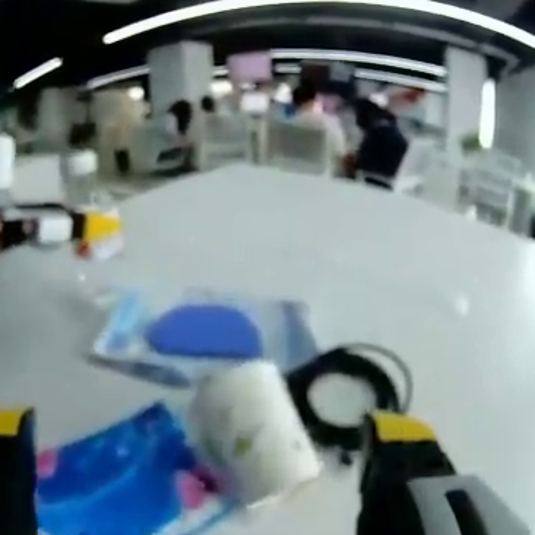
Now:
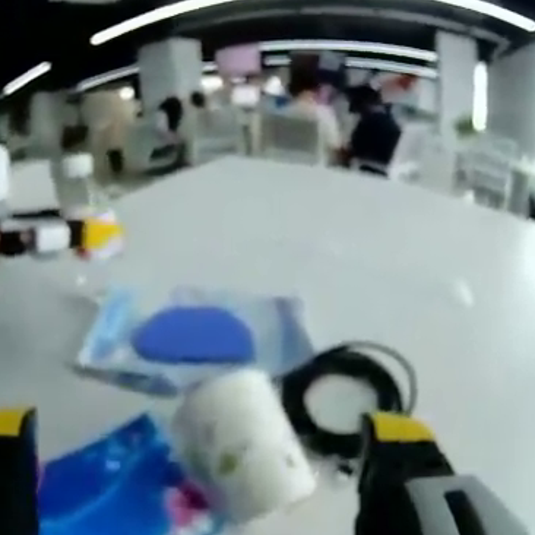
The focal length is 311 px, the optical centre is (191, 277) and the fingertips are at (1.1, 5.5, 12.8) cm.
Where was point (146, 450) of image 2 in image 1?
[160, 436]
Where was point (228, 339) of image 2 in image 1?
[238, 337]
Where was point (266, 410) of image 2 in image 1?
[276, 399]
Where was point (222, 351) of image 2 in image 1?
[232, 347]
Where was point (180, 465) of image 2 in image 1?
[193, 450]
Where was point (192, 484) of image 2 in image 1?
[204, 468]
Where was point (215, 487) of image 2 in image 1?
[227, 469]
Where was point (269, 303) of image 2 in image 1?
[277, 305]
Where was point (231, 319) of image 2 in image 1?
[241, 318]
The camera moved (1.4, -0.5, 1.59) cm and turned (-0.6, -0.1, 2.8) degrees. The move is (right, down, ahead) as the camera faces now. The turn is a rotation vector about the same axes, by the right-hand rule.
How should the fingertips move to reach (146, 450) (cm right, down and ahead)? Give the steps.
In image 1: (160, 436)
Lens distortion: too large to triangulate
Estimated depth ≈ 16.3 cm
Right of the camera ≈ -2.7 cm
Down from the camera ≈ 10.3 cm
Offset = (right, down, depth) - fingertips = (-2.7, 10.3, 16.3) - (1.1, 5.5, 12.8) = (-3.8, 4.8, 3.5) cm
Between the fingers? no
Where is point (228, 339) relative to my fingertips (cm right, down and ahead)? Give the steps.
In image 1: (238, 337)
Lens distortion: small
Without the rotation = (238, 337) rotated by (0.6, 0.1, -2.8) degrees = (241, 331)
Disparity in x = 241 - 228 = 13 px
Pixels from centre = 241 - 191 = 50 px
Depth = (focal length × move right - pixels from centre × move ahead) / disparity = (311 × 1.4 - 50 × 1.59) / 13 = (435.4 - 79.5) / 13 = 355.9 / 13 = 27.4 cm
Right of the camera = (x - centre x) × depth / focal length = (228 - 191) × 27.4 / 311 = 3.3 cm
Down from the camera = (y - centre y) × depth / focal length = (339 - 277) × 27.4 / 311 = 5.5 cm
Offset = (right, down, depth) - fingertips = (3.3, 5.5, 27.4) - (1.1, 5.5, 12.8) = (2.2, 0.0, 14.6) cm
Between the fingers? no
